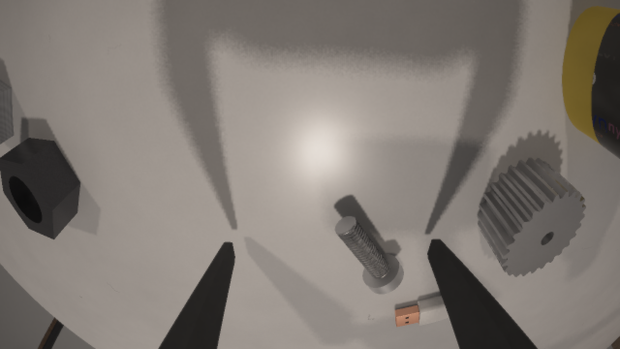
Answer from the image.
1. My fingers need to get to the plug. Left or right, up or down, forward or back, by how much each, in cm?
right by 4.6 / down by 4.7 / forward by 0.3
2. Which way should I jog the tool to line it up with the nut, left or right?
left
3. right of the claw: the gear?
Yes
4. I'm aiming for the bolt: left or right from here?
right
5. Verify: TCP axis passes within 3 centimetres of the spot at pixel (341, 195).
Yes
6. Does the spot at pixel (570, 256) sit on the left-hand side of the gripper in this picture?
No
7. From the gripper's perspective, how far above or below its aim is the nut, in cm?
up by 2.9
8. Fingertips to the spot at pixel (200, 256), what's the distance, in cm? Number only.
5.8
